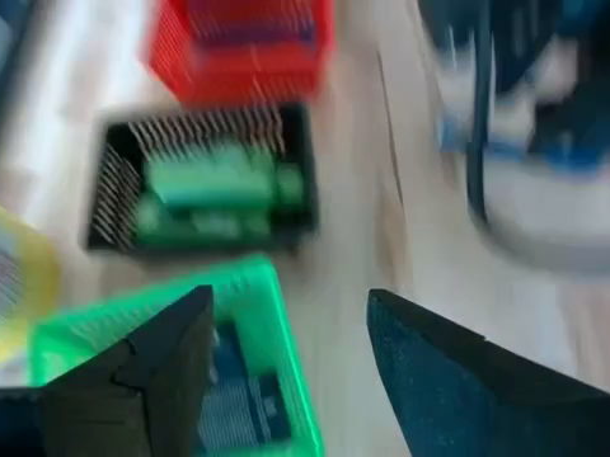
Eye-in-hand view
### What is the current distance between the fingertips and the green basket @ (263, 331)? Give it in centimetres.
17.1 centimetres.

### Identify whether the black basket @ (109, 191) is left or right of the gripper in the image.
Left.

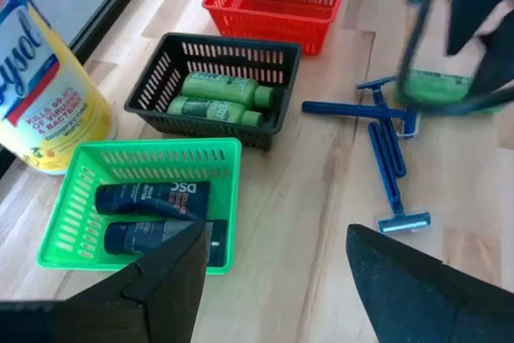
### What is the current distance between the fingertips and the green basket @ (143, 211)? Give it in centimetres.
21.0 centimetres.

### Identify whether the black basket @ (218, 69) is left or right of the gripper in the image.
Left.

